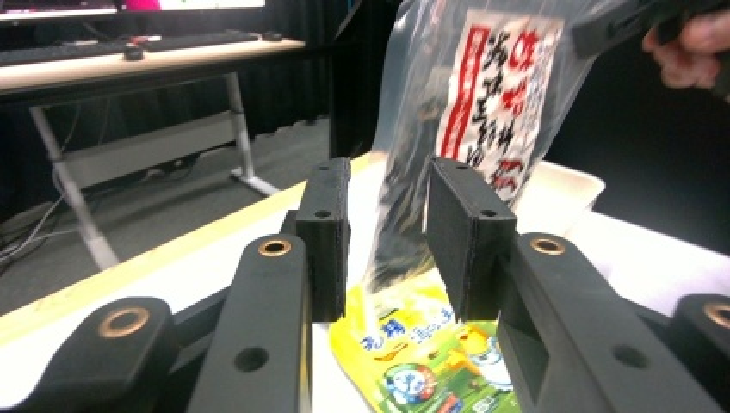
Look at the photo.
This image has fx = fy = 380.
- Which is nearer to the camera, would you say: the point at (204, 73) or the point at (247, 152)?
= point at (204, 73)
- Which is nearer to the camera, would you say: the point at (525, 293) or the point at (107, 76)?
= point at (525, 293)
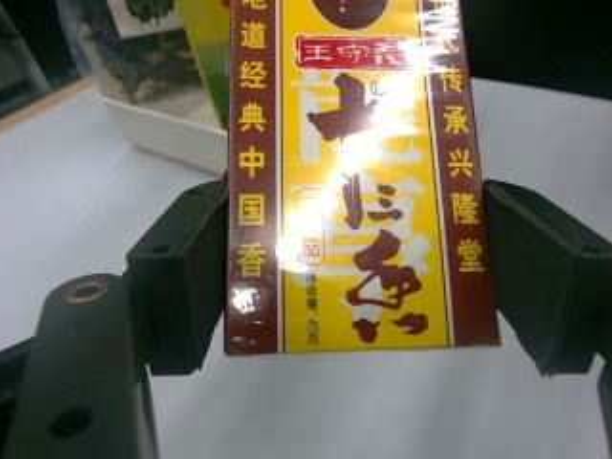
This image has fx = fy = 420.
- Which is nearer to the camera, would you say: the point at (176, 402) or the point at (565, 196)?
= point at (176, 402)
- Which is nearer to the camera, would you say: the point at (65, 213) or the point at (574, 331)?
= point at (574, 331)
